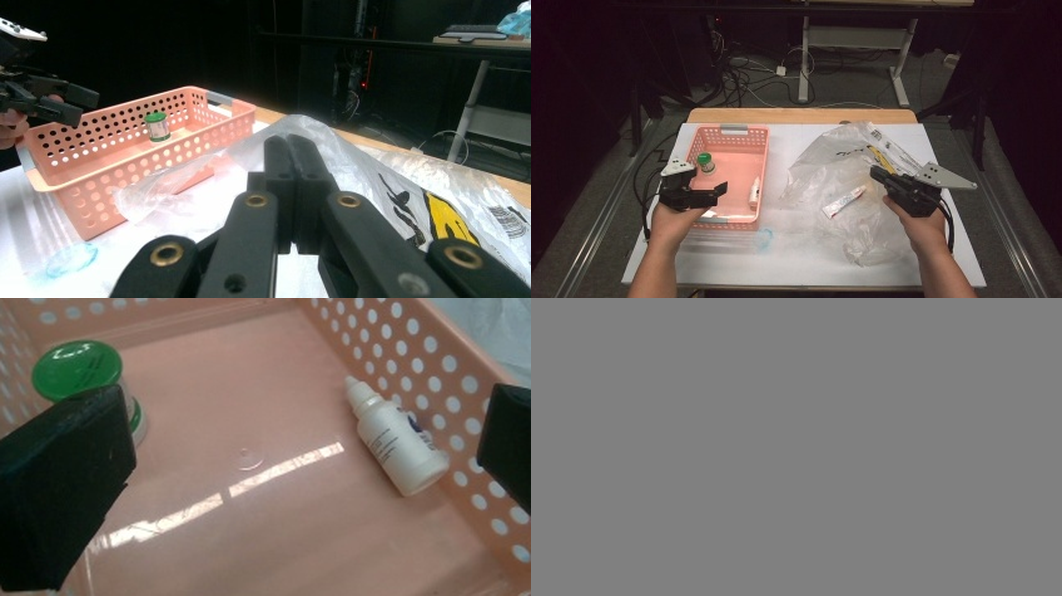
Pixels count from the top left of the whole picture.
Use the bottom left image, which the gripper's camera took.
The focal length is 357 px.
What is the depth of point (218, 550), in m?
0.182
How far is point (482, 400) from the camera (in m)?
0.171
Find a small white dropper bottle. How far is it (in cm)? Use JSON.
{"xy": [394, 439], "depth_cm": 19.9}
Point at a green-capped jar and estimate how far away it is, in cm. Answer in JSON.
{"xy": [83, 374], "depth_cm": 17.0}
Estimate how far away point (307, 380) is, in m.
0.255
